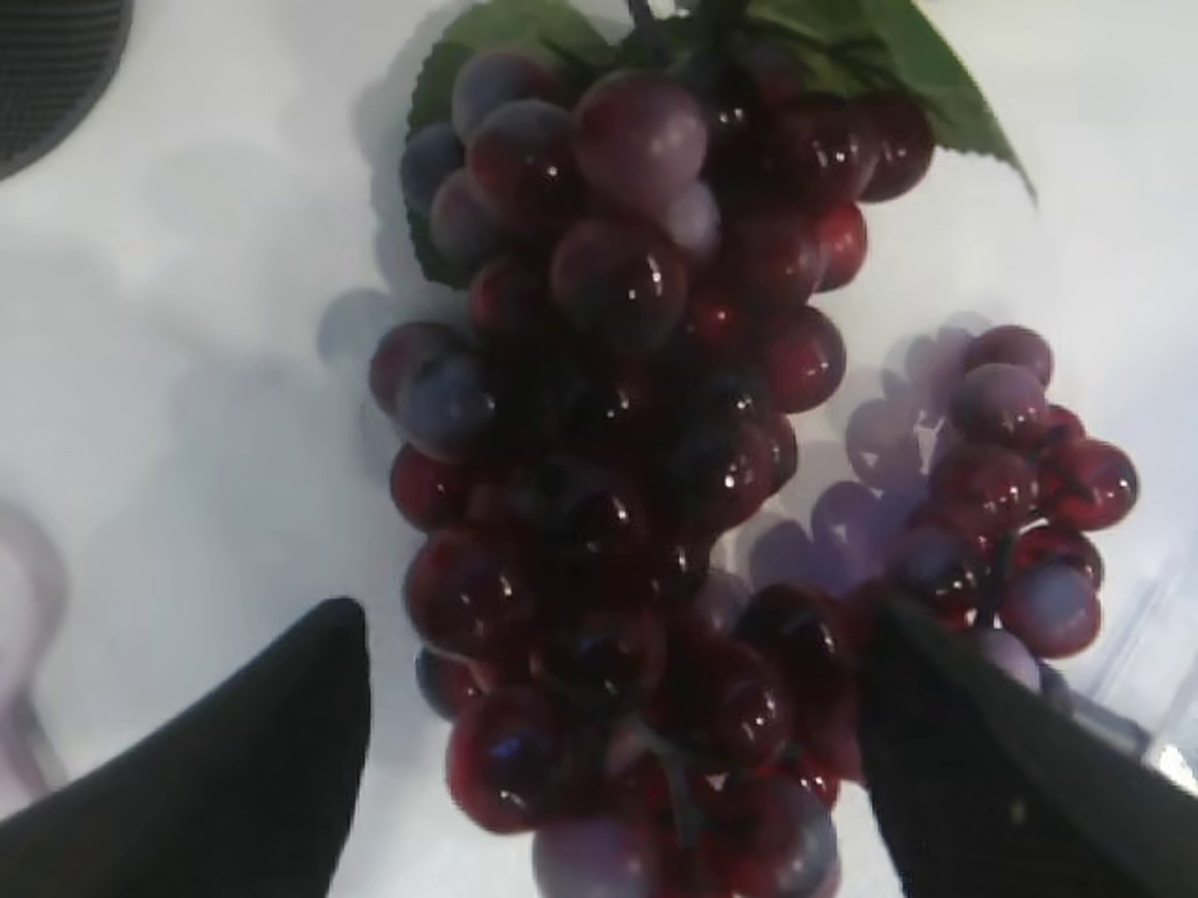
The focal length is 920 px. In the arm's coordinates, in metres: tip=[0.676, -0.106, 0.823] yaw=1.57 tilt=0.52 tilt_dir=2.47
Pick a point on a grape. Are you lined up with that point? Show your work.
Grape: at (435, 154)
Going straight down, the gripper lands at: (616, 661)
Gap right in the picture: about -0.018 m
Gap up in the picture: about 0.077 m
Picture right, in the arm's axes = (cos(yaw), sin(yaw)) = (cos(1.57), sin(1.57)) = (0.001, 1.000)
Picture up, in the arm's axes = (-sin(yaw), cos(yaw)) = (-1.000, 0.001)
Move = gap right * picture right + gap up * picture up = -0.018 * (0.001, 1.000) + 0.077 * (-1.000, 0.001) = (-0.077, -0.018) m
Target = tip + move = (0.676, -0.106) + (-0.077, -0.018) = (0.599, -0.124) m
Distance to move = sqrt((-0.077)^2 + (-0.018)^2) = 0.079 m
Lined up (within 0.02 m)? 0.079 >= 0.02, so no
